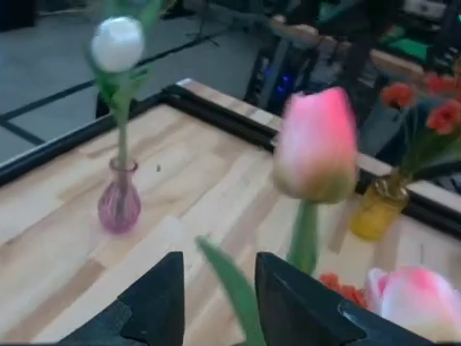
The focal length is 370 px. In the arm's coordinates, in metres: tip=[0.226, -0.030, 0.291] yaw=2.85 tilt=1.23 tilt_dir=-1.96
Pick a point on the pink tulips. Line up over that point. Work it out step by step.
Pink tulips: at (316, 144)
Going straight down, the gripper lands: below the picture
Offset right in the picture ≈ 0.037 m
Offset up in the picture ≈ 0.054 m
Picture right, in the arm's axes = (cos(yaw), sin(yaw)) = (cos(2.85), sin(2.85)) = (-0.958, 0.287)
Picture up, in the arm's axes = (-sin(yaw), cos(yaw)) = (-0.287, -0.958)
Move = offset right · picture right + offset up · picture up = 0.037 · (-0.958, 0.287) + 0.054 · (-0.287, -0.958) = (-0.051, -0.041) m
New position = tip + move = (0.226, -0.030) + (-0.051, -0.041) = (0.175, -0.071) m
Distance to move = √((-0.051)² + (-0.041)²) = 0.065 m
Lined up to begin with (within 0.02 m)? 0.065 ≥ 0.02, so no
